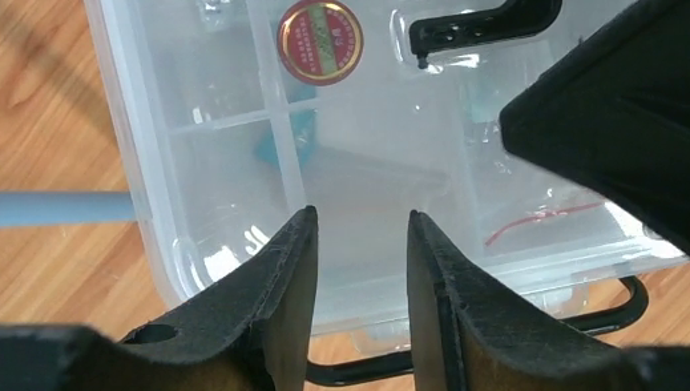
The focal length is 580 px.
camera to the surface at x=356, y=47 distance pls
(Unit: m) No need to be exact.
About 0.16 m.

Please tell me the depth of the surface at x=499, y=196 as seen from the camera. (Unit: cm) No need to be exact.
It's 16 cm away.

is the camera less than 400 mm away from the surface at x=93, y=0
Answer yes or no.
Yes

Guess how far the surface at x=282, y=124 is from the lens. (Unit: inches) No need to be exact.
Estimated at 7 in.

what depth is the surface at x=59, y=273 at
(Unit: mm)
298 mm from the camera.

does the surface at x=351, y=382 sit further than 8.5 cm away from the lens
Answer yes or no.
Yes

